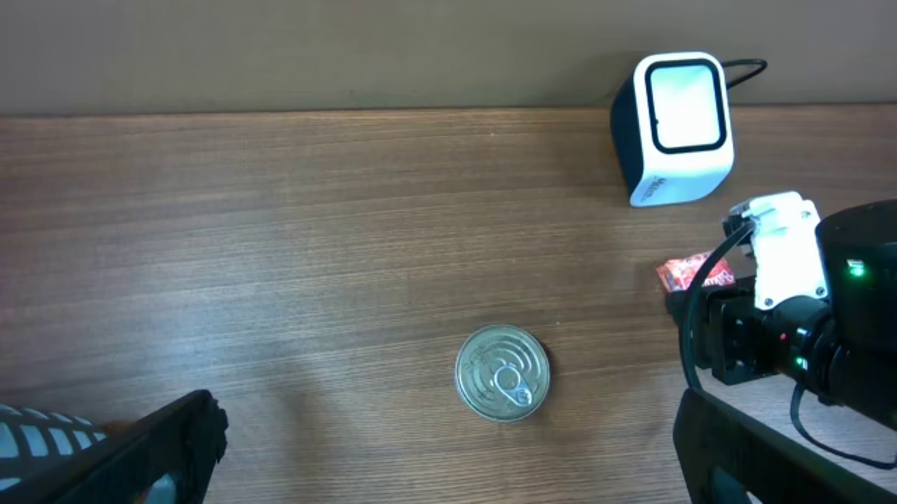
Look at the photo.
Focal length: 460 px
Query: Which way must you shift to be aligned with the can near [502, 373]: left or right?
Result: Right.
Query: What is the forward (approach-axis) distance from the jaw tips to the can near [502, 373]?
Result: 8.3 inches.
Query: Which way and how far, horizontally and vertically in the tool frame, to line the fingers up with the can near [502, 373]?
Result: Right: 1.7 inches, down: 6.8 inches.
